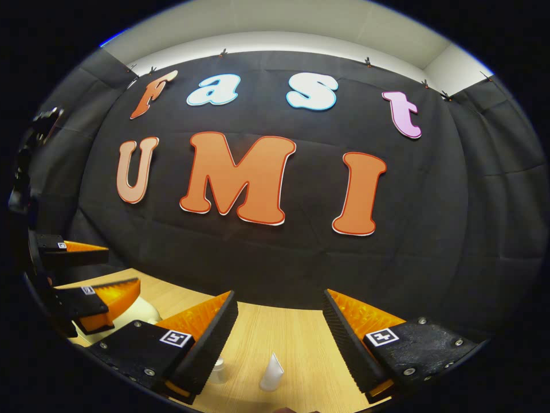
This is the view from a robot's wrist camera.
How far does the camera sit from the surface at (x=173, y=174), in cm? around 57.7 cm
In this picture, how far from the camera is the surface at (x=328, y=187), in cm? around 55.7 cm
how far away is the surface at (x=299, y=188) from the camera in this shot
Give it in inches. around 22.0 in
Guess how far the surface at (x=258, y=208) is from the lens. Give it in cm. around 56.1 cm
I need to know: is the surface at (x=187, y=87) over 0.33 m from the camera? yes
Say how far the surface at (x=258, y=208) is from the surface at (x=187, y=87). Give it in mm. around 727 mm
